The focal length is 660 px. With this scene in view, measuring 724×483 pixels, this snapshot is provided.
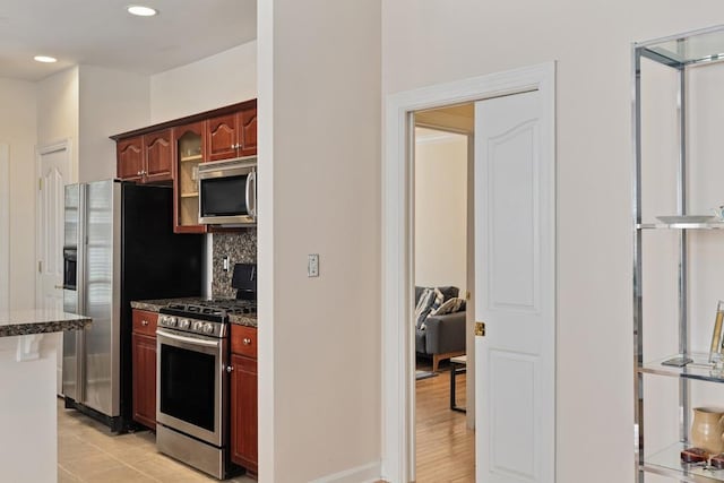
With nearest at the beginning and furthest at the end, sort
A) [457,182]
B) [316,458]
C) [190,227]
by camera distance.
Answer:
[316,458], [190,227], [457,182]

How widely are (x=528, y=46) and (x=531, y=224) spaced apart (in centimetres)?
84

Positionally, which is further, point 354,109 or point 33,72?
point 33,72

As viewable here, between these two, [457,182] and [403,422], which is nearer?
[403,422]

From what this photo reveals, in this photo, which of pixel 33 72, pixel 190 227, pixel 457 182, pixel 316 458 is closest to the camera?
pixel 316 458

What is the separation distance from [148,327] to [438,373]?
3.39 metres

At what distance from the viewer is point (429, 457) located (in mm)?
4273

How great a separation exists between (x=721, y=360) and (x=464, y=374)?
4.81m

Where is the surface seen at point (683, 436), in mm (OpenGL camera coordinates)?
(1237, -748, -2539)

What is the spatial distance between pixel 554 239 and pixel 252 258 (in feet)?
8.07

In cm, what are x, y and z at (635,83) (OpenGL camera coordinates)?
(95, 55, -231)

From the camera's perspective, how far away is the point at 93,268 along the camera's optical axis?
195 inches

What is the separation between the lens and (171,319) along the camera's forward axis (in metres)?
4.23

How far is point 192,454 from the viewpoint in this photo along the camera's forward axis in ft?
13.1

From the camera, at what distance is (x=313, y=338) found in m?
3.47

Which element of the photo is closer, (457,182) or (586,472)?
(586,472)

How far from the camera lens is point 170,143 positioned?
5.03 meters

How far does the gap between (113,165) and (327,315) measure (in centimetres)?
325

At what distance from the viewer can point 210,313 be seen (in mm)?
3898

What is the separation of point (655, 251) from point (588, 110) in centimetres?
67

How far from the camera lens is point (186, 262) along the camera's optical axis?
512 cm

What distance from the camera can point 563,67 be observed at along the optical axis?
2947 millimetres

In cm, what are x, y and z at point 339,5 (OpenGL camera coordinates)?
(-12, 129, -361)
